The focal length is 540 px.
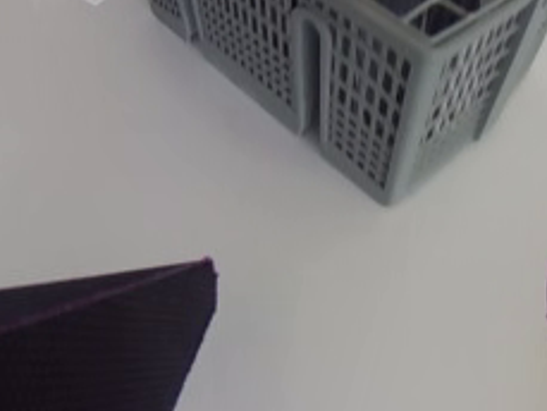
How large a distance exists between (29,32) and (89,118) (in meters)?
0.103

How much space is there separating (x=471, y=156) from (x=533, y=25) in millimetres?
88

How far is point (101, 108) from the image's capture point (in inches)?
12.12

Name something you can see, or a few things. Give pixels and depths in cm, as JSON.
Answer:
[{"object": "basket", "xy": [340, 17], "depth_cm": 18.7}]

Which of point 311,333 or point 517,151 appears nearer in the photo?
point 311,333

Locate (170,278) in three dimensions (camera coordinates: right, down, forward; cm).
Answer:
(-2.0, 1.4, 10.3)

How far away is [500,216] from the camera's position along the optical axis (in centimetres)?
25.9

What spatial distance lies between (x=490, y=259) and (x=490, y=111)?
0.075 m

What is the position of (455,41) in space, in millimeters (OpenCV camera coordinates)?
(60, -55, 170)

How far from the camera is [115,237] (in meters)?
0.269

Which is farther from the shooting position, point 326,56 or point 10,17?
point 10,17

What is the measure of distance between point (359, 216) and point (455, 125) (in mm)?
65

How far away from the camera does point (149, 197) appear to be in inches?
10.99

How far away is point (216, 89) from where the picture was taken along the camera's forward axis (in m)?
0.308

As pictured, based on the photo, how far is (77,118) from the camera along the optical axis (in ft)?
1.005

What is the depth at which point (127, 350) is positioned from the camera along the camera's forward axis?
87 mm

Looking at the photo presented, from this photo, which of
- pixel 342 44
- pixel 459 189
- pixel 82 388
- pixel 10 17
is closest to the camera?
pixel 82 388

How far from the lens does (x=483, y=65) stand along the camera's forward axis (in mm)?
207
